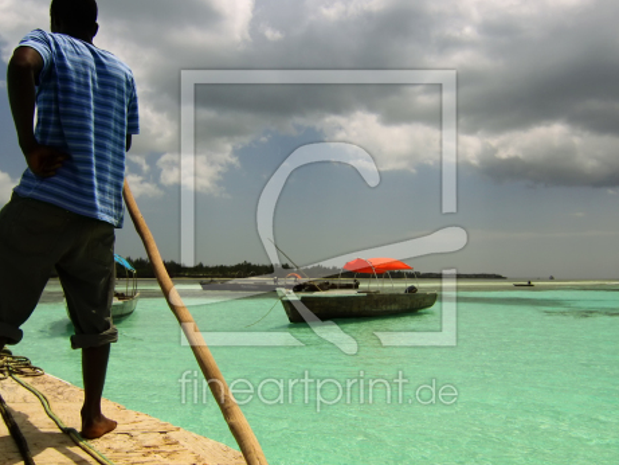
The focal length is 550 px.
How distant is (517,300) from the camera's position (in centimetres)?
4215

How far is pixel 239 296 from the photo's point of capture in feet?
152

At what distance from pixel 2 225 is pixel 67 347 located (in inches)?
487

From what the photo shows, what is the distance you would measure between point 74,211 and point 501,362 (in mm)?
10555

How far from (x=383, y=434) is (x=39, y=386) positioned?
338 centimetres

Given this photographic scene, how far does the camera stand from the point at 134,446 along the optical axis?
7.75 ft

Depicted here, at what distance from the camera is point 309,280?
73.5 ft

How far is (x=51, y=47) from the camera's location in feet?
7.63

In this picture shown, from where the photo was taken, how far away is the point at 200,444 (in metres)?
2.47

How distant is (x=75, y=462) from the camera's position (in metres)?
2.07

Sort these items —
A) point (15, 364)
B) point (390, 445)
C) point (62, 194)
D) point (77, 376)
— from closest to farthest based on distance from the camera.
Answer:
point (62, 194) < point (15, 364) < point (390, 445) < point (77, 376)

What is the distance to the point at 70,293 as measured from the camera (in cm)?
249

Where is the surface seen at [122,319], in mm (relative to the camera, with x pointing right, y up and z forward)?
(-6385, -2983, 18860)

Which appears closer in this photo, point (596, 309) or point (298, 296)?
point (298, 296)

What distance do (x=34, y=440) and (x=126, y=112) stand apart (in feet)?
5.07

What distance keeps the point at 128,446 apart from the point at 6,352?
309 cm

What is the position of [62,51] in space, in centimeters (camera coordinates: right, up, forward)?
(-105, 76, 236)

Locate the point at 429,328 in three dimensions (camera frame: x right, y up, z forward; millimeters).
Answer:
(4101, -3314, 18751)

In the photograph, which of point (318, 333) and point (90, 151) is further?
point (318, 333)

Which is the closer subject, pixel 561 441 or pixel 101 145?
pixel 101 145

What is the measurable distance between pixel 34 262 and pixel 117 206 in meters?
0.44

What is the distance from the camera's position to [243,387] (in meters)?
8.57

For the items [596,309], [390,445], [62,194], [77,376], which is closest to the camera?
[62,194]
